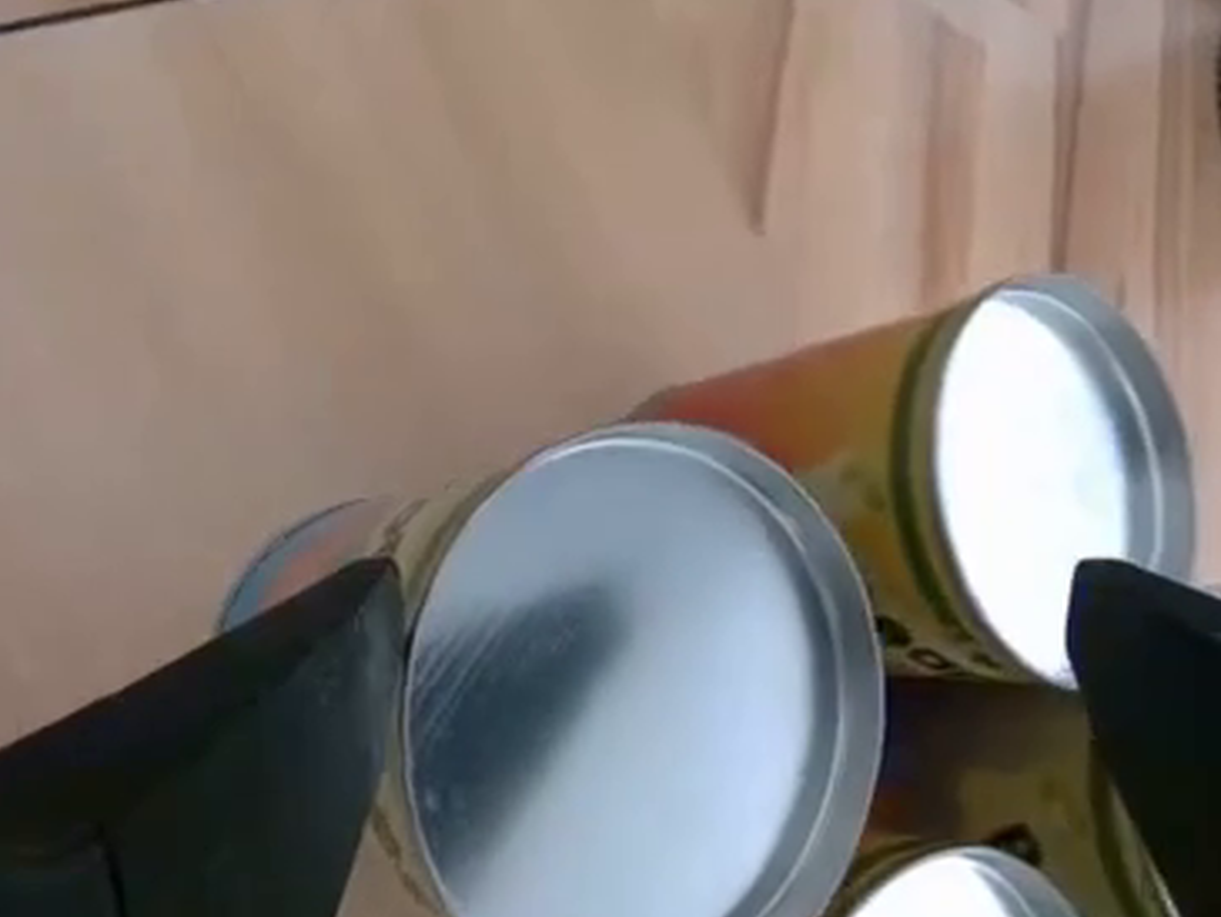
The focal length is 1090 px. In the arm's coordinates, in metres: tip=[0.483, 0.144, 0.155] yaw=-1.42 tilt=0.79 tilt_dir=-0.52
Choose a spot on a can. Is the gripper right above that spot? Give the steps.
Can: at (640, 694)
Where the gripper would land: (638, 606)
Error right in the image ≈ 0.001 m
Error up in the image ≈ -0.009 m
Image right, in the arm's axes = (cos(yaw), sin(yaw)) = (cos(-1.42), sin(-1.42)) = (0.150, -0.989)
Image up, in the arm's axes = (-sin(yaw), cos(yaw)) = (0.989, 0.150)
Move = error right × image right + error up × image up = 0.001 × (0.150, -0.989) + (-0.009) × (0.989, 0.150) = (-0.009, -0.002) m
New position = tip + move = (0.483, 0.144) + (-0.009, -0.002) = (0.474, 0.142) m
Length of the move = √((-0.009)² + (-0.002)²) = 0.009 m
Lined up (within 0.02 m)? 0.009 < 0.02, so yes
